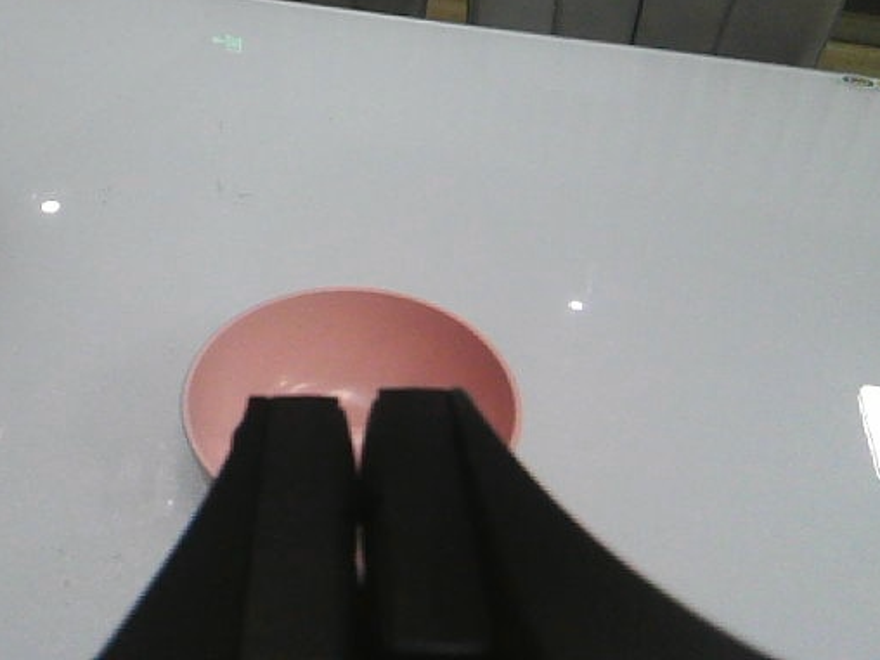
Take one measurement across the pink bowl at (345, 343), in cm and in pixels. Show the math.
Actual size ≈ 13.6 cm
Edge pixels: (186, 389), (500, 358)
Size in the image = √((500 - 186)² + (389 - 358)²) = 316 px
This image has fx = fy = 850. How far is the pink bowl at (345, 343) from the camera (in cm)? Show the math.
Depth = focal length × actual size / size in the image = 850 × 13.6 / 316 = 36.6 cm
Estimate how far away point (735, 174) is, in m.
0.636
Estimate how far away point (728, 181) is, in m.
0.626
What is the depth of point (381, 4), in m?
1.309
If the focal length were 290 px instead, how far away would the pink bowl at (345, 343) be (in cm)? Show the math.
Depth = focal length × actual size / size in the image = 290 × 13.6 / 316 = 12.5 cm
